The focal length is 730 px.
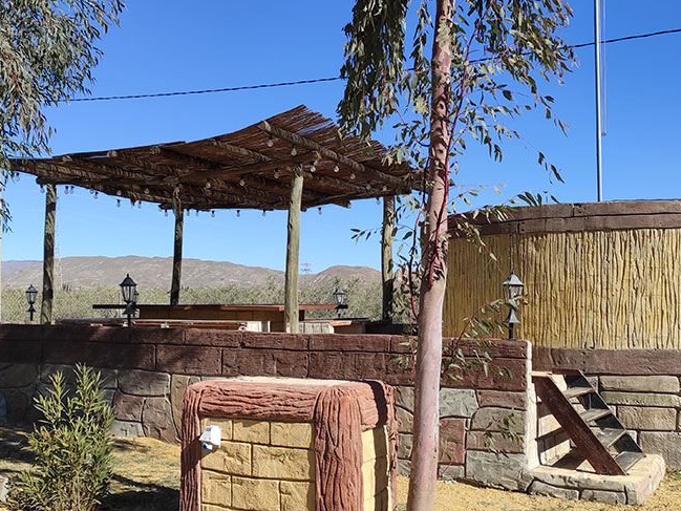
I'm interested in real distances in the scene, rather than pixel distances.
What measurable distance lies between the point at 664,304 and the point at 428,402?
4961mm

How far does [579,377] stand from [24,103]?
6.86 meters

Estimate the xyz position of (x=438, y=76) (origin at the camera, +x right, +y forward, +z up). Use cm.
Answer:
(64, 493, 118)

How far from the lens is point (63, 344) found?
33.7 feet

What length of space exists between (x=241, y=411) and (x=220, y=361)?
12.9ft

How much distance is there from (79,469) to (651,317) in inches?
254

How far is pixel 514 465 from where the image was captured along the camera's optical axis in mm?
7273

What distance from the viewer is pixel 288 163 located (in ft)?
33.6

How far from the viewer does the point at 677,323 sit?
28.2 feet

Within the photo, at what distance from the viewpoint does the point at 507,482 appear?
23.9 feet

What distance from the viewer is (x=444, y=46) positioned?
495 cm

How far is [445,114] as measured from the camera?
493cm

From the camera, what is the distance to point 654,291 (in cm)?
864

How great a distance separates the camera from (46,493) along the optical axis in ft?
19.9

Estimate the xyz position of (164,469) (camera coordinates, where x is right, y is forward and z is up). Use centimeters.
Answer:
(-197, 804, -239)

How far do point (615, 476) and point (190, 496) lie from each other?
164 inches

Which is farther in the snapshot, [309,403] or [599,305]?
[599,305]

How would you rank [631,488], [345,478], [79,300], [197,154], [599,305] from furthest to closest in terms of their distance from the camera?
1. [79,300]
2. [197,154]
3. [599,305]
4. [631,488]
5. [345,478]

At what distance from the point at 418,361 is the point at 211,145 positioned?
580 centimetres

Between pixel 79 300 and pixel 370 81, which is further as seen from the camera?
pixel 79 300

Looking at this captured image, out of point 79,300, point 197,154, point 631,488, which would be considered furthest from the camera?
point 79,300

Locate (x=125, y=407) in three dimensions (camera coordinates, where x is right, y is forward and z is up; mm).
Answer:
(-2873, 9653, -2031)

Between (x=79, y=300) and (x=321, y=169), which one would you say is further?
(x=79, y=300)
